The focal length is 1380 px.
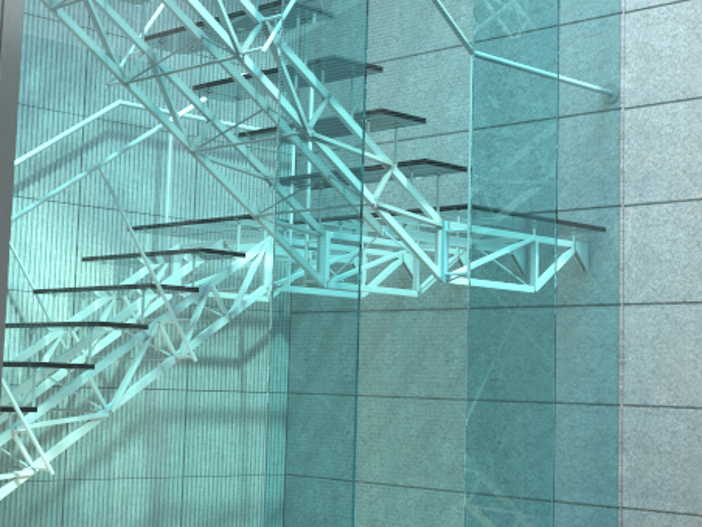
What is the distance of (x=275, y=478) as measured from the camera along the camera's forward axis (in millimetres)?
4194

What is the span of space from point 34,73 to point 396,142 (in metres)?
1.44

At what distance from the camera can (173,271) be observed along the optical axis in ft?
13.2

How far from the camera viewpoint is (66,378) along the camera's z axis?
374 cm

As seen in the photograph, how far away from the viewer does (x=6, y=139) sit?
362 cm

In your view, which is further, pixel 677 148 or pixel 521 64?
pixel 677 148

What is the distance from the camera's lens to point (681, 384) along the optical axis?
5393 millimetres

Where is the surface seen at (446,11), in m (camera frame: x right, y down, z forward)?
(0.34, -0.90, 4.93)

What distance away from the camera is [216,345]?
13.5ft

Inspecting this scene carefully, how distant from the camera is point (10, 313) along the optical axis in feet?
11.9

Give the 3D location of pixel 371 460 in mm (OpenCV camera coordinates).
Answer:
(68, 648, 4559)

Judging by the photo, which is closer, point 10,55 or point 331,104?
point 10,55

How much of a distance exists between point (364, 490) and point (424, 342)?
22.3 inches

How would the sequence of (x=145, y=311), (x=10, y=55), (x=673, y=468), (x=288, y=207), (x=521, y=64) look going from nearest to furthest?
(x=10, y=55), (x=145, y=311), (x=288, y=207), (x=521, y=64), (x=673, y=468)

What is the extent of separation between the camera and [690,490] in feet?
17.5

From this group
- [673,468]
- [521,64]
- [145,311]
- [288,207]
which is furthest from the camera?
[673,468]

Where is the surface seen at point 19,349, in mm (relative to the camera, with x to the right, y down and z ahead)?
(-880, 226, 3636)

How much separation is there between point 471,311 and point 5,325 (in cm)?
188

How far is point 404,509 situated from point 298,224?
3.59 ft

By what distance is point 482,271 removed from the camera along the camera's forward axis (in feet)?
16.1

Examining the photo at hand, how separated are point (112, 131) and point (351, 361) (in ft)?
3.13

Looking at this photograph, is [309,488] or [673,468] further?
[673,468]

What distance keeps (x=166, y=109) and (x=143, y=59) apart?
16 centimetres
